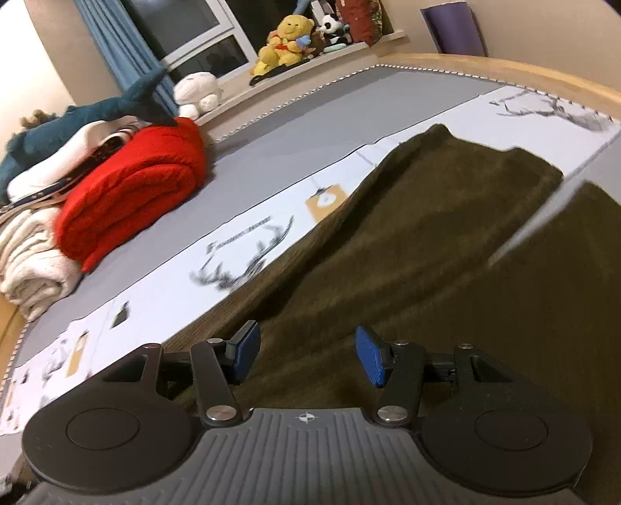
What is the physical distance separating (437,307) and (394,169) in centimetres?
22.6

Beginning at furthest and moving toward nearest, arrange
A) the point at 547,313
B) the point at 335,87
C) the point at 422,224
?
the point at 335,87 → the point at 422,224 → the point at 547,313

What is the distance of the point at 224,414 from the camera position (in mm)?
57

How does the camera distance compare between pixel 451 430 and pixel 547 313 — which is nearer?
pixel 451 430

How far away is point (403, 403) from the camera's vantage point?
0.060 m

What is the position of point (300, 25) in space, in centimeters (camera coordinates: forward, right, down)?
(105.3, -2.6, -110.6)

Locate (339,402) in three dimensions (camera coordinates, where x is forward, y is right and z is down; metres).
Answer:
(0.204, 0.025, 0.109)

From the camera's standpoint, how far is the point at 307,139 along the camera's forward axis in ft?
2.217

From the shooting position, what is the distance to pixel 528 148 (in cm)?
30.5

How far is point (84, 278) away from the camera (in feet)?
2.697

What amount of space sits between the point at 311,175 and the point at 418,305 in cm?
35.7

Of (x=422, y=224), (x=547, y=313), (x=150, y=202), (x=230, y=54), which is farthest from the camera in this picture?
(x=230, y=54)

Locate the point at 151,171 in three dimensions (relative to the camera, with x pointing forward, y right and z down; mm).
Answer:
(685, -418, -239)

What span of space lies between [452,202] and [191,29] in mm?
2142

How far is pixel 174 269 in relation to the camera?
19.92 inches

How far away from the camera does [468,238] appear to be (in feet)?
0.841

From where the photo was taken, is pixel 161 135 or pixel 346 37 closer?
pixel 161 135

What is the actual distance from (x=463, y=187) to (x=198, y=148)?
0.820m

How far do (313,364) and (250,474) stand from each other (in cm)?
20.0

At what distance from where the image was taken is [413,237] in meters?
0.292

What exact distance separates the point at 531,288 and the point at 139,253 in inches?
30.99

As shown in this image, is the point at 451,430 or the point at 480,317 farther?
the point at 480,317

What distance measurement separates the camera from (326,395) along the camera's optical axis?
0.694 ft
